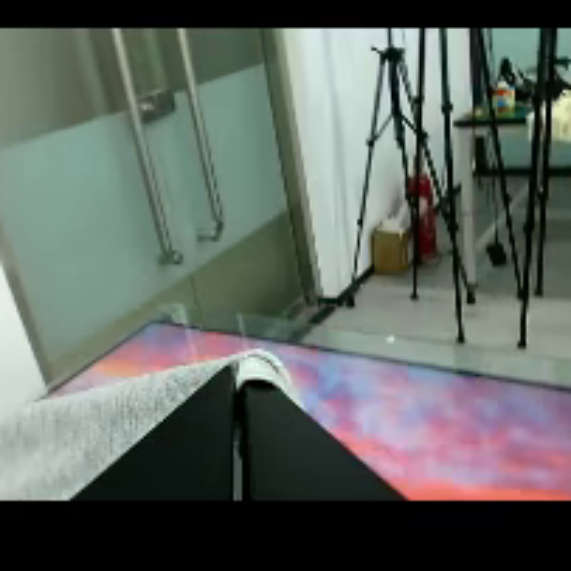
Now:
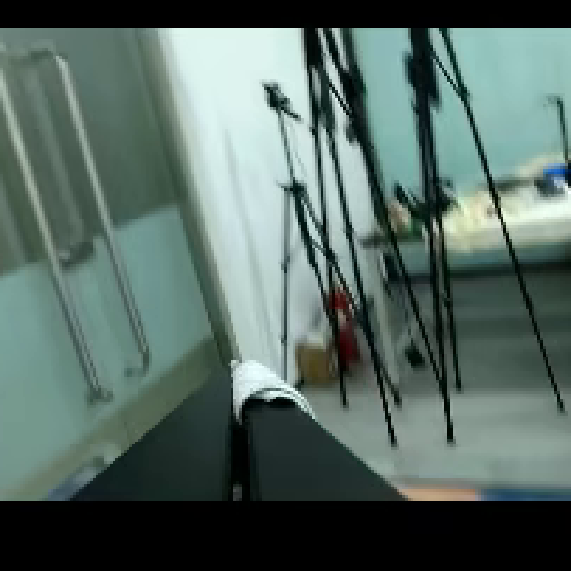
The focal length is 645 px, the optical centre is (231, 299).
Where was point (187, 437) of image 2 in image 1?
on the gripper
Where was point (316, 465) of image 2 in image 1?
on the gripper
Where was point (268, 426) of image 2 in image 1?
on the gripper
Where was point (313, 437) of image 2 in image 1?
on the gripper
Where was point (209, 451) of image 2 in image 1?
on the gripper
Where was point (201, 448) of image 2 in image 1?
on the gripper
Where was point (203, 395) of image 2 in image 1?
on the gripper
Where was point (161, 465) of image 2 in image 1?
on the gripper
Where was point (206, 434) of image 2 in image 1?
on the gripper
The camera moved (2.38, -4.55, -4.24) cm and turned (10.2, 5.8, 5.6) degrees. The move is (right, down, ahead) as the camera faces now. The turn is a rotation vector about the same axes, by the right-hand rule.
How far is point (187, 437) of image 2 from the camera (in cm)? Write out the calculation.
Match in image 1: it moves with the camera, so can't triangulate
Depth by eye ~ 14.8 cm
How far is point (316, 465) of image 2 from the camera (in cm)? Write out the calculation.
Match in image 1: it moves with the camera, so can't triangulate
Depth by eye ~ 13.2 cm
